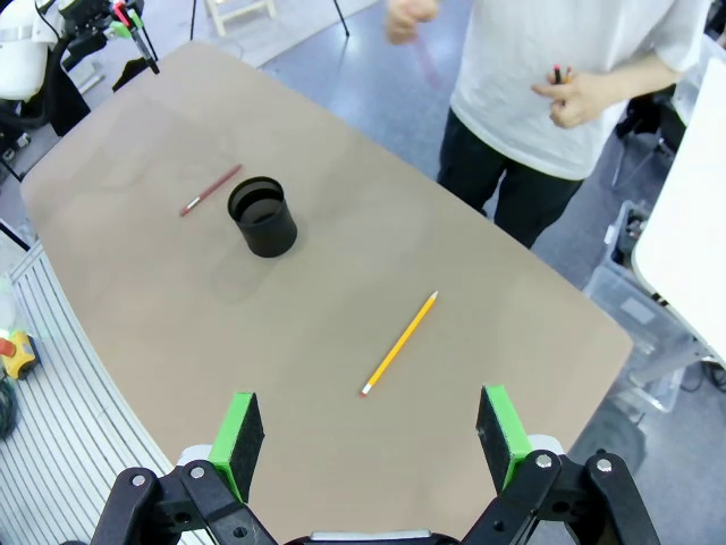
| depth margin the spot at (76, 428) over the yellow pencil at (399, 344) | 3.6 inches |
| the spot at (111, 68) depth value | 94.1 inches |
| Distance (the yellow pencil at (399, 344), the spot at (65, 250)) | 25.7 inches |
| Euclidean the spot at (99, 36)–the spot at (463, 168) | 31.2 inches |
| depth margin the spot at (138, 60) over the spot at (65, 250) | 47.5 inches |
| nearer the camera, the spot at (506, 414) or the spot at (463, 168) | the spot at (506, 414) |
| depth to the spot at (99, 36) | 15.5 inches |
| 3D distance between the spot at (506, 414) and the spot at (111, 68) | 134.2 inches |
